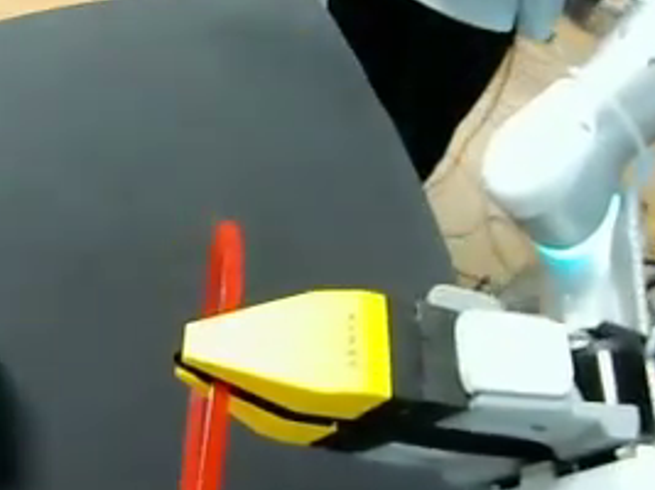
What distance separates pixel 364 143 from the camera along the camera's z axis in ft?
1.74

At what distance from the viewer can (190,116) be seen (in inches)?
19.58

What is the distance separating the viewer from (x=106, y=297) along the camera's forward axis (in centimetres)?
37.4

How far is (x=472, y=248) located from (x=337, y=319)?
1478 millimetres

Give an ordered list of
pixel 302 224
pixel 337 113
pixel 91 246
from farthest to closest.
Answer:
1. pixel 337 113
2. pixel 302 224
3. pixel 91 246

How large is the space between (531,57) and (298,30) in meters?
2.19

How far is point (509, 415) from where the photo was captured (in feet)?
0.41

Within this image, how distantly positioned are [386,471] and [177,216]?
0.871 feet

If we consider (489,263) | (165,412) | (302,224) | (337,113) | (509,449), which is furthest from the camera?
(489,263)

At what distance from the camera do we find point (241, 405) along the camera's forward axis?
4.99 inches

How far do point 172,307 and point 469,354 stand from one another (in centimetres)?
30.3

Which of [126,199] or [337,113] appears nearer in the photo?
[126,199]

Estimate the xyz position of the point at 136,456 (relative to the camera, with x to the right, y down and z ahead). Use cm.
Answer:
(-12.9, 14.4, 31.6)

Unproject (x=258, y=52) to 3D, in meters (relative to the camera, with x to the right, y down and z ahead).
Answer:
(-0.066, -0.227, 0.577)

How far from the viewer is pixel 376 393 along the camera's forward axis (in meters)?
0.11

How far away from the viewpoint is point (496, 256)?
60.81 inches

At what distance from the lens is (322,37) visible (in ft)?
2.04

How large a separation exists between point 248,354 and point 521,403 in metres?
0.07

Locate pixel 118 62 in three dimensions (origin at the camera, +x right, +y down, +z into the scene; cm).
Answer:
(-21.3, -21.5, 52.6)

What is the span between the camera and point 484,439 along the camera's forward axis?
0.14 meters

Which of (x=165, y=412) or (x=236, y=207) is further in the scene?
(x=236, y=207)
